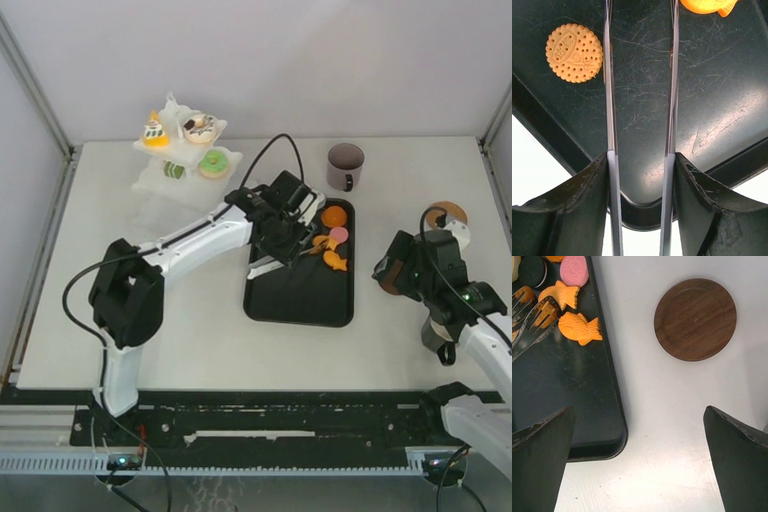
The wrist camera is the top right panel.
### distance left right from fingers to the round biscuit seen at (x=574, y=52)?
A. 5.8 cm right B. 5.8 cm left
B. 5.8 cm left

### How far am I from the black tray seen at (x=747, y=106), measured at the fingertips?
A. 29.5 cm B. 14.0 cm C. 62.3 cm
B. 14.0 cm

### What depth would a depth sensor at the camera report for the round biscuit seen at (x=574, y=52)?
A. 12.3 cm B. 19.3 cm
B. 19.3 cm

